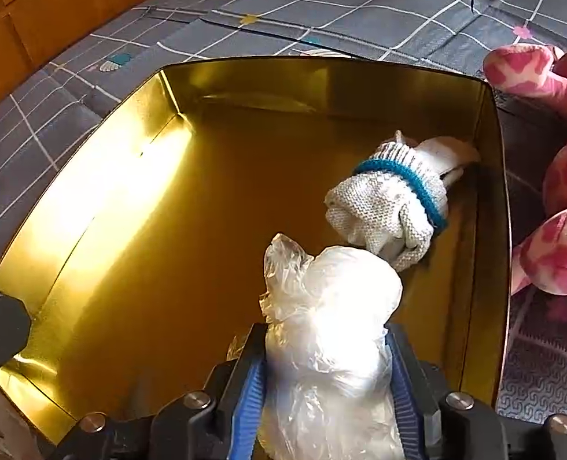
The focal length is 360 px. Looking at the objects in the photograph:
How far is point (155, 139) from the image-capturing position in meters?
0.301

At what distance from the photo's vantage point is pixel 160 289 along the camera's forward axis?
20.9 centimetres

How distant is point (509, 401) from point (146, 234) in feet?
0.803

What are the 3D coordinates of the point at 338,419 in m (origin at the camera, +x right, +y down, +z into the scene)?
(0.015, 0.055, 0.092)

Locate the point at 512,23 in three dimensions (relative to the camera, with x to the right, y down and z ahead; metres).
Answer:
(0.305, -0.293, 0.354)

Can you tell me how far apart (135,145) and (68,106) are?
21.2 cm

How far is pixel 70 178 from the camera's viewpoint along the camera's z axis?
229mm

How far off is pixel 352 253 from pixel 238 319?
99mm

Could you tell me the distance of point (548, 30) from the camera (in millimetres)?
338

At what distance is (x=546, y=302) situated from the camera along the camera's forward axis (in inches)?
6.30

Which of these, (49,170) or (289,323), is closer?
(289,323)

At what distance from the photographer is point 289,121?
0.903 ft

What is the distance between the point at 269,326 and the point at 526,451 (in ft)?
0.269

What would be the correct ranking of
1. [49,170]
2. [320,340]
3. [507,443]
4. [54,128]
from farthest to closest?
[54,128] > [49,170] > [320,340] > [507,443]

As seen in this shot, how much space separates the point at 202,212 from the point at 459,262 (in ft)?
0.542

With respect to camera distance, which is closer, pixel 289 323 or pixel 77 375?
pixel 289 323

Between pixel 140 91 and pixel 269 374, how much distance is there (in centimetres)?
26.4

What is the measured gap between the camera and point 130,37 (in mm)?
496

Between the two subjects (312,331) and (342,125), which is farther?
(342,125)

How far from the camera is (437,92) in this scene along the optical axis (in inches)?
8.51

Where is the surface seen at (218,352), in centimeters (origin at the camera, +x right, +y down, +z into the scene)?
(-3.5, 6.4, 17.9)

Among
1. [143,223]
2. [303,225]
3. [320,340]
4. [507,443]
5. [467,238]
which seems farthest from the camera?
[143,223]

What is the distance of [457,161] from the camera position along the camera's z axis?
0.184 meters
